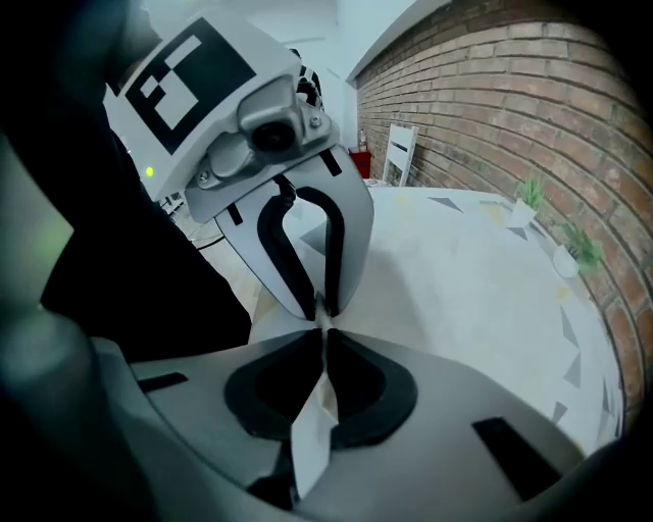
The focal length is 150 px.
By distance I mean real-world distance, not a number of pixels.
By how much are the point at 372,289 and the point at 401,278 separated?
0.113ft

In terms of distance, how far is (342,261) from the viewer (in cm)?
11.2

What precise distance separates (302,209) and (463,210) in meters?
0.31

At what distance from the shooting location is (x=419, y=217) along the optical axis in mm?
223

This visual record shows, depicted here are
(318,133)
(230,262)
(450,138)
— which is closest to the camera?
(318,133)

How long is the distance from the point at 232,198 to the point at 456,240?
26.9cm

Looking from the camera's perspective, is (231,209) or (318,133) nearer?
(318,133)

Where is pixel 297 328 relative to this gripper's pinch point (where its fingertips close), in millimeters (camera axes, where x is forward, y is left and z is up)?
(19, 19, -8)

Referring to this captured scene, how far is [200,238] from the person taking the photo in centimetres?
173.1

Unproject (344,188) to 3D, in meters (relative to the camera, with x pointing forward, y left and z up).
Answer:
(0.101, -0.012, 0.049)

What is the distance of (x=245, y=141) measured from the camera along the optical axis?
0.07m

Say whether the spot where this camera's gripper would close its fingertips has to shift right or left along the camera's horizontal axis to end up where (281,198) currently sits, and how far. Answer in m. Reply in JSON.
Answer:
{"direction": "left", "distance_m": 0.026}

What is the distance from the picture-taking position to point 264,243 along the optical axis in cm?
10.8

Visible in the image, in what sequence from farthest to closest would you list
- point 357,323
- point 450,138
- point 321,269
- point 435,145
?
1. point 435,145
2. point 450,138
3. point 321,269
4. point 357,323

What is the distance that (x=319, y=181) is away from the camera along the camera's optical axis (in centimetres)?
9.9

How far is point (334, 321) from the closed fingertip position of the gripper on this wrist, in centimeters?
2.6

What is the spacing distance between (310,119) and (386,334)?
16.6 centimetres

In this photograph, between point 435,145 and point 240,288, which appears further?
point 240,288

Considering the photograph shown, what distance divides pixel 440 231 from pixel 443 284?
9.8 centimetres

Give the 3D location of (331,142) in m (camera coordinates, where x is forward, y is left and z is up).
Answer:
(0.090, -0.002, 0.079)

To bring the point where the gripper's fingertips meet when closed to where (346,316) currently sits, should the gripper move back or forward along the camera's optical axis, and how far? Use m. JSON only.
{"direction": "forward", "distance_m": 0.025}

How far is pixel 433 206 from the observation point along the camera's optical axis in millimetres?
245

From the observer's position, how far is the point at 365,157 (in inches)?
58.56

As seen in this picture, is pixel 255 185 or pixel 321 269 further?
pixel 321 269

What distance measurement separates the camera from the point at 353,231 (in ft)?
0.35

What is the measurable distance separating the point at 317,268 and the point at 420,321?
0.12 m

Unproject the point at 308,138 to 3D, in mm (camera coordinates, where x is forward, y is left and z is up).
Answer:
(81, 12, 74)
